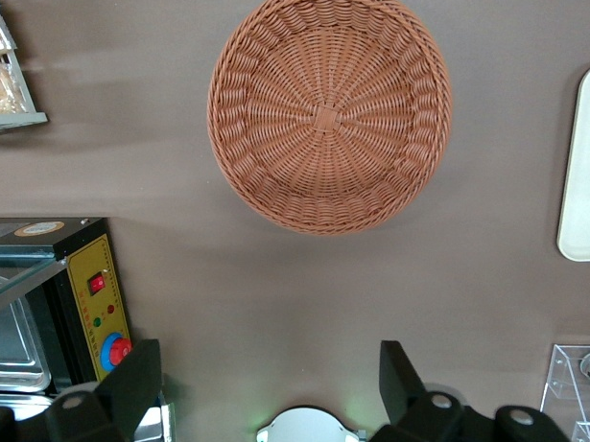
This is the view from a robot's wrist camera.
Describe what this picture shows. A view down onto a grey-brown surface with a round woven basket, a black machine with a yellow control panel, a white tray-like object and a clear container at the edges, and dark gripper parts along the bottom.
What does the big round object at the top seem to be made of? Woven wicker or rattan
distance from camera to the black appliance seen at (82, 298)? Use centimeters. around 52.1 centimetres
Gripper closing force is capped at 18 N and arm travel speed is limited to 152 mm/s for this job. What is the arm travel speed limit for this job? The arm travel speed is limited to 152 mm/s.
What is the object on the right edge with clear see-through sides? It looks like a clear plastic container, only partly in view.
